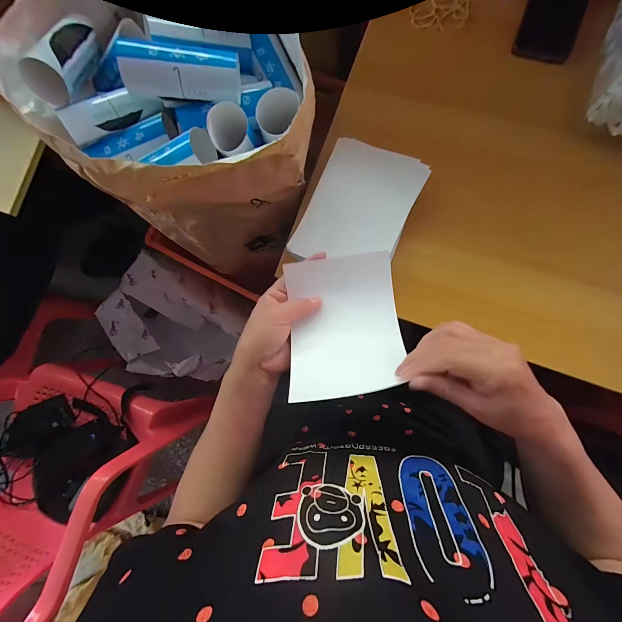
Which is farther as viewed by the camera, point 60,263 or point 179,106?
point 60,263

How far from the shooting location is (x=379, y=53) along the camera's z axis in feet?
1.506

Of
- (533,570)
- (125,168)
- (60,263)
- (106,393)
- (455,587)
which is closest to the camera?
(455,587)

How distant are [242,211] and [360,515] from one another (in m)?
0.388

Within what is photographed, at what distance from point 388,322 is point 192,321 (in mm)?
770

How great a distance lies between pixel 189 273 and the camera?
86.6 cm

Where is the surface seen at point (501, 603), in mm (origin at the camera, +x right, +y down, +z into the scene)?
(106, 163, 160)

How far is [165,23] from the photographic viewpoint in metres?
0.325

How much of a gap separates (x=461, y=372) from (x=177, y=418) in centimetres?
67.7

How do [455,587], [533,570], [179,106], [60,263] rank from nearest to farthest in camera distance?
[455,587] < [533,570] < [179,106] < [60,263]

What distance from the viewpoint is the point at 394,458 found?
269mm

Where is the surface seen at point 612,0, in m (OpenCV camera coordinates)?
(0.402, -0.414, 0.382)

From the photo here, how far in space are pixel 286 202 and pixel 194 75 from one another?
0.600 ft

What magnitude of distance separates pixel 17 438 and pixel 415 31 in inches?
46.03

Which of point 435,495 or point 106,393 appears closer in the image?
point 435,495

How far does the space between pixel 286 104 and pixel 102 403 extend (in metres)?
0.773

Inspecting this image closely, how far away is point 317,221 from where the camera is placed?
1.239 ft

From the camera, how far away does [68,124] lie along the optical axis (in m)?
0.340

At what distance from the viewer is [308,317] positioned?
0.319 meters

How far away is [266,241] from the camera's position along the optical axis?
560mm

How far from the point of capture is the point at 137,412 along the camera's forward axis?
2.204 ft

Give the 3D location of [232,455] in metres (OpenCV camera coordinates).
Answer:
(-0.084, 0.154, 0.305)
